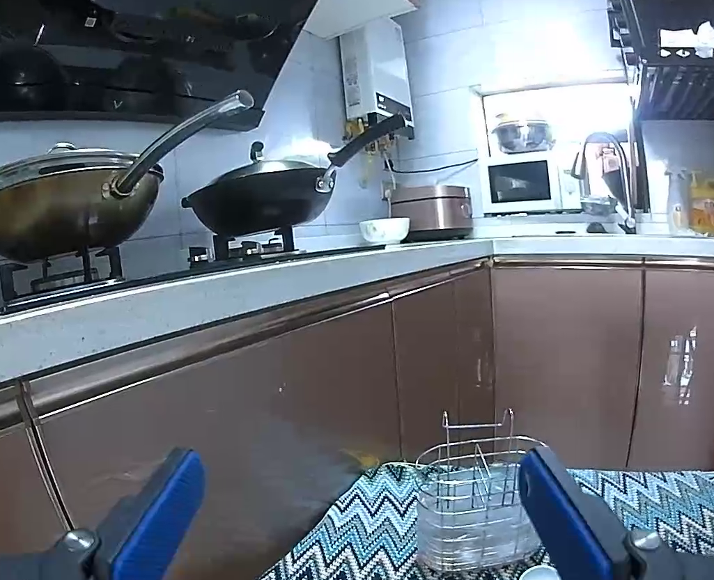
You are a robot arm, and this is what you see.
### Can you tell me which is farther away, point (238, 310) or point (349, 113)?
point (349, 113)

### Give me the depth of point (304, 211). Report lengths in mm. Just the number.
861

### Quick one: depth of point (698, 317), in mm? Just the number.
883

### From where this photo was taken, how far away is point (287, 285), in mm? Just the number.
499

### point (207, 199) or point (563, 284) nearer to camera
point (207, 199)

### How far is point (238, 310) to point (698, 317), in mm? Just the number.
1135

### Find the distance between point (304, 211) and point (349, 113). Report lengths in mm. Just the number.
874

